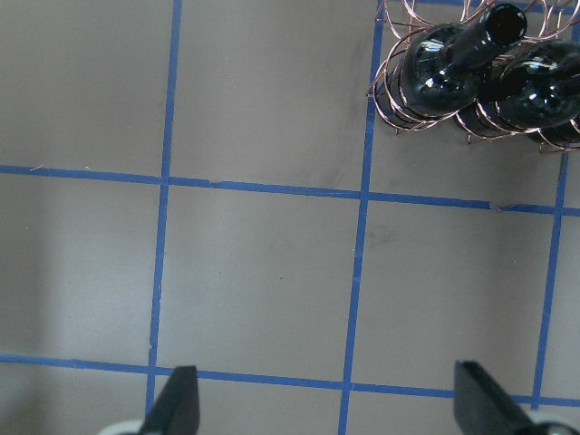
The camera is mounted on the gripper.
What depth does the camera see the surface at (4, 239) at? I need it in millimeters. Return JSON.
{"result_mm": 518}
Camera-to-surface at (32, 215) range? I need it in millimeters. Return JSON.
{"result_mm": 516}
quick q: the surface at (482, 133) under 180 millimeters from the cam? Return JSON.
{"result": false}
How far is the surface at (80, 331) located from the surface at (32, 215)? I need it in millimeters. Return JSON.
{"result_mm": 156}
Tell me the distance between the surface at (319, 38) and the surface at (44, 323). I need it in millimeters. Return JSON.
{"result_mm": 489}
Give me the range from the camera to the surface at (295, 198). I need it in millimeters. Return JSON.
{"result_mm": 511}
